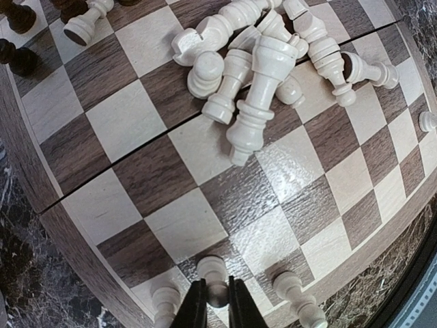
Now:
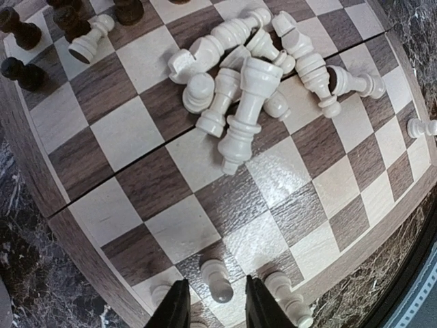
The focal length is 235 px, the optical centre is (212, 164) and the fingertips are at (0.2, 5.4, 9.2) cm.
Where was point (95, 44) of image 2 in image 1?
[92, 24]
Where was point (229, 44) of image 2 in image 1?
[239, 24]
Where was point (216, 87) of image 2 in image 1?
[224, 69]
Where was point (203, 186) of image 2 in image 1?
[209, 178]
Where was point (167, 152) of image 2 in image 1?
[170, 141]
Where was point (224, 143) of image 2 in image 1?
[234, 130]
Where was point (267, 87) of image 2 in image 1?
[282, 69]
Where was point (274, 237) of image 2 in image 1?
[285, 234]
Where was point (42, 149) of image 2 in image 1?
[34, 138]
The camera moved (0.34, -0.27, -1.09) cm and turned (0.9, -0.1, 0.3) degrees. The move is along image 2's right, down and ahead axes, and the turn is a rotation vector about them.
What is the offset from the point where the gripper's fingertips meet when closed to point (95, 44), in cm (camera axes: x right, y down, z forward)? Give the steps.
Match in image 1: (92, 24)
Lens distortion: too large to triangulate
Depth by eye ≈ 9.8 cm
Right of the camera ≈ -5.9 cm
Down from the camera ≈ -6.1 cm
From the fingertips = (right, down, depth) − fingertips = (-5.9, -6.1, 9.8) − (0.2, 5.4, 9.2) = (-6.1, -11.5, 0.6) cm
Would the fingertips close on that exact spot? no
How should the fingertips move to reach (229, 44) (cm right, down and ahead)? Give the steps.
Match in image 1: (239, 24)
Lens distortion: too large to triangulate
Depth by eye ≈ 10.2 cm
Right of the camera ≈ 0.8 cm
Down from the camera ≈ -5.7 cm
From the fingertips = (right, down, depth) − fingertips = (0.8, -5.7, 10.2) − (0.2, 5.4, 9.2) = (0.6, -11.1, 1.0) cm
Would the fingertips close on that exact spot? no
